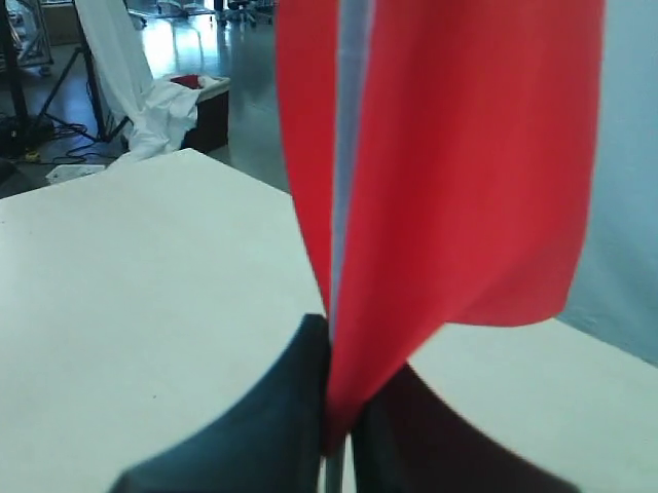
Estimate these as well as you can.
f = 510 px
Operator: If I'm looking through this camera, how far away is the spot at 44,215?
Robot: 68 centimetres
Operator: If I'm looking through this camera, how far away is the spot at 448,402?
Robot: 42 centimetres
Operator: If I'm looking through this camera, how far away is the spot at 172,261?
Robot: 59 centimetres
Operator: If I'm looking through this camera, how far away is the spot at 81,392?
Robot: 42 centimetres
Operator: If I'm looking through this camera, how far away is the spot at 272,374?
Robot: 9 centimetres
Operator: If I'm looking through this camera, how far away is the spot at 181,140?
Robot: 289 centimetres
